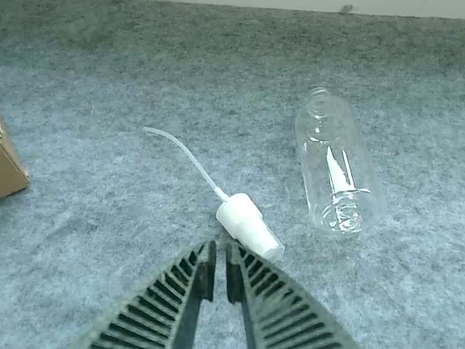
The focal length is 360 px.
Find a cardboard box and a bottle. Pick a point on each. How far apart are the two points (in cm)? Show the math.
Cardboard box: pixel (2, 176), depth ~ 22.9 cm
Bottle: pixel (345, 200), depth ~ 23.3 cm
Offset in the image plane ~ 21.6 cm
Depth offset = 23.3 - 22.9 = 0.4 cm
Straight-line distance = sqrt(offset in the image plane**2 + depth offset**2) = sqrt(21.6**2 + 0.4**2) = 21.6 cm
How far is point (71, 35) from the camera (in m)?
0.377
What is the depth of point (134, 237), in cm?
21.9
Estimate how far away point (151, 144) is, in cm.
27.1
